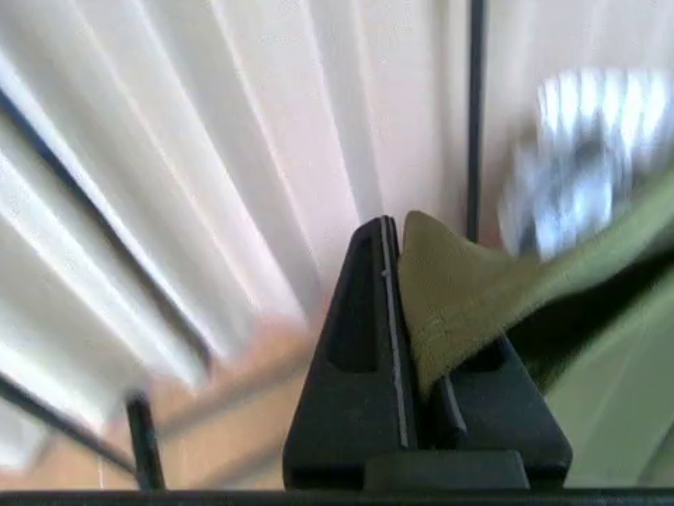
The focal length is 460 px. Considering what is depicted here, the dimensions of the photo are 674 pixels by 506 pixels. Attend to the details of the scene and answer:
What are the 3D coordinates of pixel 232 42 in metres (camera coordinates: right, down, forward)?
(-0.154, -0.313, 0.690)

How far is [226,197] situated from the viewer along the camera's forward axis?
0.798 m

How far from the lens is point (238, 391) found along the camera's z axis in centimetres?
104.1

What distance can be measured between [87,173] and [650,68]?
3.733 feet

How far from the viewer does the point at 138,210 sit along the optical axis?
0.756m

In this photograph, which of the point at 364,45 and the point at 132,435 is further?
the point at 132,435

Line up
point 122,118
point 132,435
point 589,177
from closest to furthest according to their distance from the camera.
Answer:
point 589,177, point 122,118, point 132,435

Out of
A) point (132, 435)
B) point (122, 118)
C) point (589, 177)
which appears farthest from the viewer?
point (132, 435)

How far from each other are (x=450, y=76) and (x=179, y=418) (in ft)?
2.968

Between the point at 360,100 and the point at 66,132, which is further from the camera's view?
the point at 360,100

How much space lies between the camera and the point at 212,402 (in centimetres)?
103.3

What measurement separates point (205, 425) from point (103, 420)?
0.222 metres

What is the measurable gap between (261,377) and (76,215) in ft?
1.742

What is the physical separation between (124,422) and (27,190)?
608 mm

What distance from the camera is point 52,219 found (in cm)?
68.4

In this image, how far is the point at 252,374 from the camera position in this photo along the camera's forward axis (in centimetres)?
105.8

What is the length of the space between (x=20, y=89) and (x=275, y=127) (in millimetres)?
358

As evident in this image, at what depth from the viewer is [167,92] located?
0.659 m

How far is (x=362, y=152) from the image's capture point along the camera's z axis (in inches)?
34.79

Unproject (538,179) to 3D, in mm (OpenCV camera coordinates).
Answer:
(283, -104, 622)

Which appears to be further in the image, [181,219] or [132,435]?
[132,435]

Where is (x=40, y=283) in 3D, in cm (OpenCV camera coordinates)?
(-50.8, 5.2, 81.5)

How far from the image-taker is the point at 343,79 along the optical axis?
2.485ft
